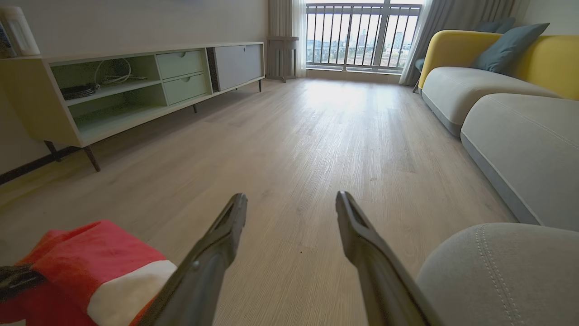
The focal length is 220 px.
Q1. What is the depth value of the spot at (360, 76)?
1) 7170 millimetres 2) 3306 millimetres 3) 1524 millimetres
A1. 2

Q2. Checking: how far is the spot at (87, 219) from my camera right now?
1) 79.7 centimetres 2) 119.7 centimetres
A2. 1

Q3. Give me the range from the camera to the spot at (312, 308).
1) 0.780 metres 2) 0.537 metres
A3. 2

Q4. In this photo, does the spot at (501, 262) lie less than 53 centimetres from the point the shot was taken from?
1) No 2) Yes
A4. 2

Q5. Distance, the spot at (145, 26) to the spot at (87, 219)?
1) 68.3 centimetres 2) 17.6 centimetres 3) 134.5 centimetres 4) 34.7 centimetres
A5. 3

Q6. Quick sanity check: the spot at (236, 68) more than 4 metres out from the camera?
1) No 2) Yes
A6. 1

